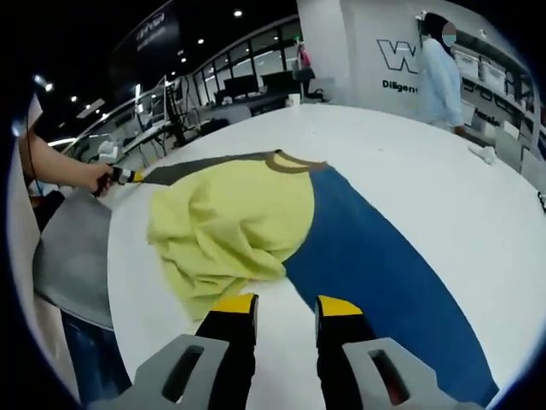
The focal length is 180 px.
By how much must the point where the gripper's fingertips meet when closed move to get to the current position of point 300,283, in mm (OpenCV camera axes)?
(6, 12, 38)

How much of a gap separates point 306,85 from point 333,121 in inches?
85.23

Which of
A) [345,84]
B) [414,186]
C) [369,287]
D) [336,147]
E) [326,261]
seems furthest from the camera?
[345,84]

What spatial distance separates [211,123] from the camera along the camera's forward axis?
245.3 cm

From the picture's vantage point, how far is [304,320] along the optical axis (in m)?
0.138

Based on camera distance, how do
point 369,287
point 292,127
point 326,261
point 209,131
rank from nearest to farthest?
1. point 369,287
2. point 326,261
3. point 292,127
4. point 209,131

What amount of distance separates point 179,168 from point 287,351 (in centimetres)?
52.5

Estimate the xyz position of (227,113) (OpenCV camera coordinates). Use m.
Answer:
(-0.812, -1.470, 2.261)

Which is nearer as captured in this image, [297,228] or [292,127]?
[297,228]

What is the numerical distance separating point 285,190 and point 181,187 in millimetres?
162

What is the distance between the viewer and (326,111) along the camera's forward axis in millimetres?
774

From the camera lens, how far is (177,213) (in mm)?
213

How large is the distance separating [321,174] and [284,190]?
0.074m

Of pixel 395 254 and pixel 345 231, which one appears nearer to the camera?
pixel 395 254

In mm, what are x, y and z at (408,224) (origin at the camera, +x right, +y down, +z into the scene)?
(165, 14, 197)

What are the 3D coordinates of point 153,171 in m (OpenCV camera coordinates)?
(-0.473, -0.155, 0.522)

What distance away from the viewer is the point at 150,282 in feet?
0.595

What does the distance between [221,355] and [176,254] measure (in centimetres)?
17.0

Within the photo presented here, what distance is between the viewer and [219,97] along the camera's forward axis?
2.318 m

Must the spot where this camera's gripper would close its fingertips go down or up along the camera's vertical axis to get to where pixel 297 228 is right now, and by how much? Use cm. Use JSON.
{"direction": "up", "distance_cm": 3.8}

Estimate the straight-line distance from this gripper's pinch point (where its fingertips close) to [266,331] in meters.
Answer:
0.055

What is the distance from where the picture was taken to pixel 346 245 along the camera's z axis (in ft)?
0.623

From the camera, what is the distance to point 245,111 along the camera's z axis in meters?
2.042

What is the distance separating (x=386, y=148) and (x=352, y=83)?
2.276m

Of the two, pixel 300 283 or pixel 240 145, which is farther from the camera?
pixel 240 145

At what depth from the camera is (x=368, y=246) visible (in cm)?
18.4

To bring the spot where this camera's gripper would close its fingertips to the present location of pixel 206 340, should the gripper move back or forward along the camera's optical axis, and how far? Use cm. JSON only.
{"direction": "back", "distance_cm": 7.0}
